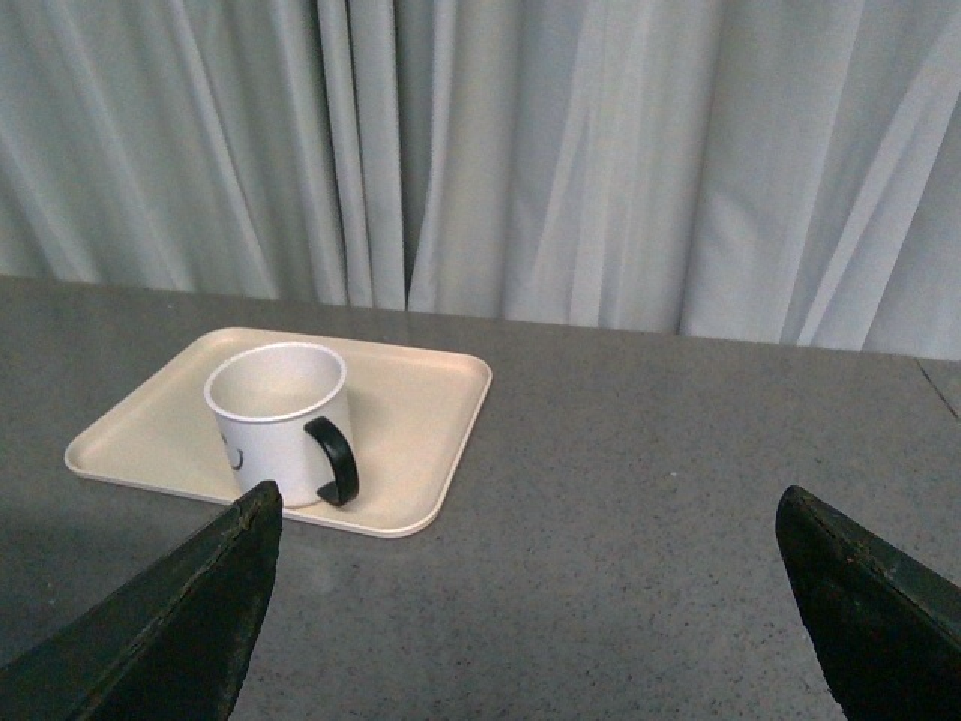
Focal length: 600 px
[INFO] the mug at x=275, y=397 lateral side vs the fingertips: Left.
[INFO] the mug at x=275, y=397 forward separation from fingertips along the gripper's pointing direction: 31.3 centimetres.
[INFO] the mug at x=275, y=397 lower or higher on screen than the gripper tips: Higher.
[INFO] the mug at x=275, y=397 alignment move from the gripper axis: 16.9 centimetres to the left, 18.2 centimetres down.
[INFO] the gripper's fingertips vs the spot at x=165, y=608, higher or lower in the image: Higher.
